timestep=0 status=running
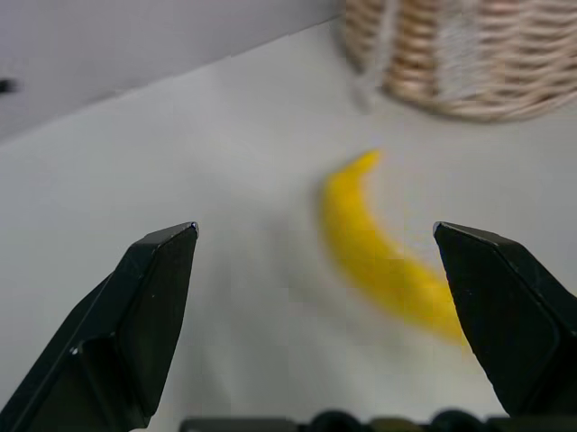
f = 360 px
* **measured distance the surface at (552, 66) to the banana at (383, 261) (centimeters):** 16.7
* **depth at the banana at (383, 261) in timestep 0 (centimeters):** 15.5
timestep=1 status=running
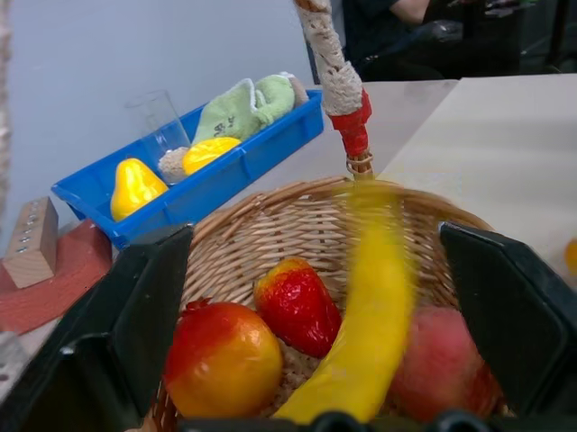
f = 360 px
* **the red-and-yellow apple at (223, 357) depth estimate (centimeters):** 18.7
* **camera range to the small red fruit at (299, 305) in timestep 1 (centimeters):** 22.9
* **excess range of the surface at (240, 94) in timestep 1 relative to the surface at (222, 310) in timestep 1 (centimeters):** 36.4
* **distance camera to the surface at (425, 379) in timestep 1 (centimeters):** 15.9
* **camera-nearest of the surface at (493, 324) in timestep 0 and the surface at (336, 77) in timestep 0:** surface at (493, 324) in timestep 0
